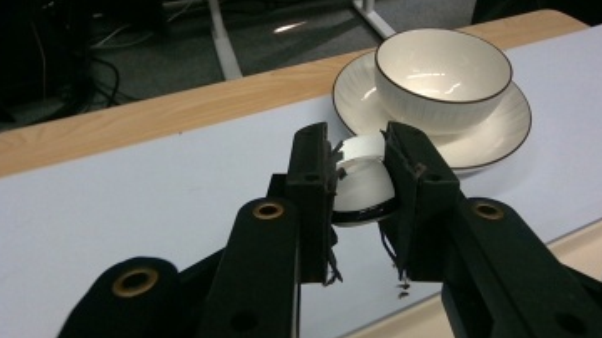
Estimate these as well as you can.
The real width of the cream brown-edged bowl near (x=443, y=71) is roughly 0.110 m.
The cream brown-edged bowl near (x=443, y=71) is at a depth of 0.354 m.
